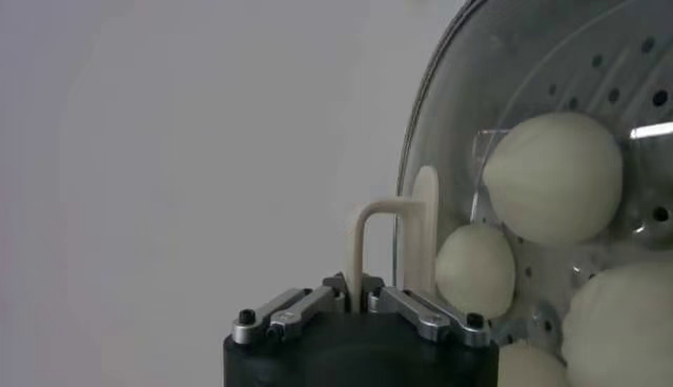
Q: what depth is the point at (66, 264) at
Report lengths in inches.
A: The camera is 18.7in from the point at (66, 264).
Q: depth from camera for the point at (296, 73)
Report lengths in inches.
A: About 20.0in from the camera.
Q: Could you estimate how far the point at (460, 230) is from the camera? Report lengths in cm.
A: It's 28.2cm away.
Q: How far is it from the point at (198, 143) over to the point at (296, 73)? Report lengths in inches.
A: About 6.9in apart.
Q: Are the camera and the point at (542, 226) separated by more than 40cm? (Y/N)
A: N
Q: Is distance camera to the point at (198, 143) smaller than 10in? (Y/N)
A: N
